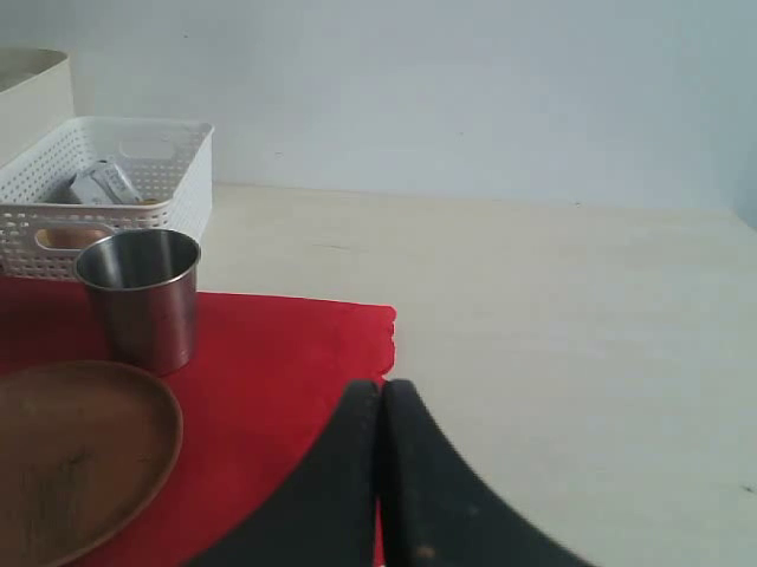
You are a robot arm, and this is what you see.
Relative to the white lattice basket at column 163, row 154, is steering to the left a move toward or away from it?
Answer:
toward
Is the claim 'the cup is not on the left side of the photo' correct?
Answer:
no
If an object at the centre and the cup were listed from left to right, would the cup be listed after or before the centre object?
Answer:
before
